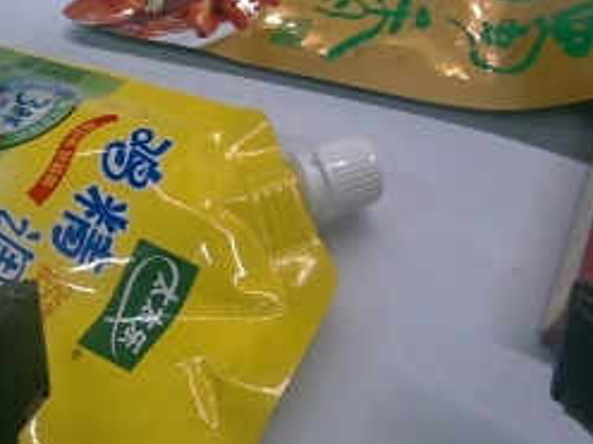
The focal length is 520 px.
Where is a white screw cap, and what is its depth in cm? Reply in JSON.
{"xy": [345, 175], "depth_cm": 14.0}
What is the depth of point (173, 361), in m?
0.128
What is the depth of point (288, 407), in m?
0.134
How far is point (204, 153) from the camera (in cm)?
15.1
